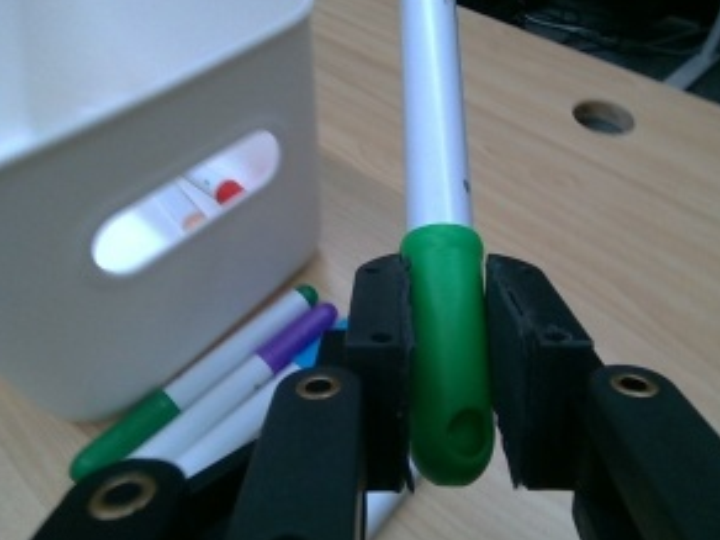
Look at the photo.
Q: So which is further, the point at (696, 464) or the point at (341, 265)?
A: point at (341, 265)
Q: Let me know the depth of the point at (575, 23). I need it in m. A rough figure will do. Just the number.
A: 1.86
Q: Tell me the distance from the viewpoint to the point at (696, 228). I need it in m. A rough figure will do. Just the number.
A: 0.33
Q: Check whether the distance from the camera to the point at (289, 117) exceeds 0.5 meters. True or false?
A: false
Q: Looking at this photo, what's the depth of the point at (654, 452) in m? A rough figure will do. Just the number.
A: 0.06
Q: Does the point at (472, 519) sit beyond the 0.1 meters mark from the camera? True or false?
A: true
